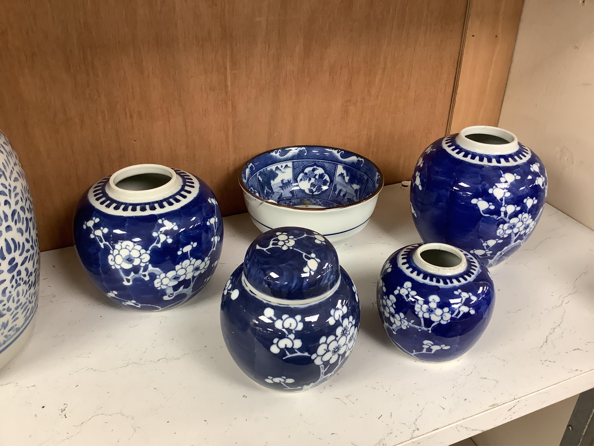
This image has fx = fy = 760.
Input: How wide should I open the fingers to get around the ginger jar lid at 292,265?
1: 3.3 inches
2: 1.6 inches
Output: 1
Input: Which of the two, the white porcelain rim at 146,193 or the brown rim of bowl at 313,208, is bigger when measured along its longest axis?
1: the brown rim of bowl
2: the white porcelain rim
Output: 1
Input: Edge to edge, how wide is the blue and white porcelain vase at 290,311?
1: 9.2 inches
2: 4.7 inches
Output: 2
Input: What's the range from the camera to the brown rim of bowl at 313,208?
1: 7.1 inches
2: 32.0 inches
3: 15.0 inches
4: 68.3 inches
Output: 2
